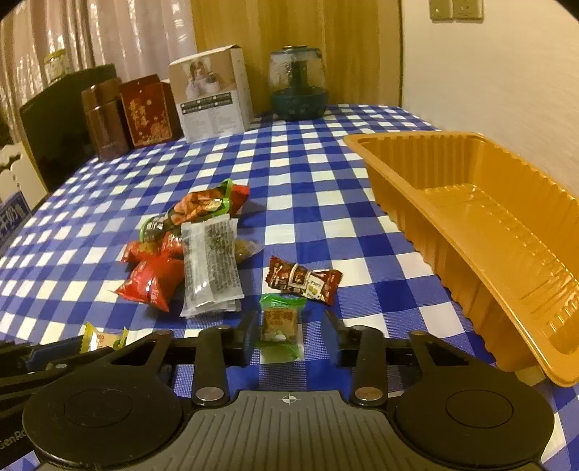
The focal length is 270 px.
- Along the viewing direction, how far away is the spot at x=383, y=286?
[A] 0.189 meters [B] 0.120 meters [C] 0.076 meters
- A
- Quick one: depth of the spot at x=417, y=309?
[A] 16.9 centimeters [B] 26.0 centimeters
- A
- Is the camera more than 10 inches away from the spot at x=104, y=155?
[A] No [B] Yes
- B
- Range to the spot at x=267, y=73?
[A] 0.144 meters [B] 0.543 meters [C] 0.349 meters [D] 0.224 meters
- B
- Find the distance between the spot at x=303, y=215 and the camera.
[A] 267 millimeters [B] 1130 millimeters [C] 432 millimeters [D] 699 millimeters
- A
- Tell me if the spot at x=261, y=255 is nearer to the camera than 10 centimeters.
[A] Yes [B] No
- B
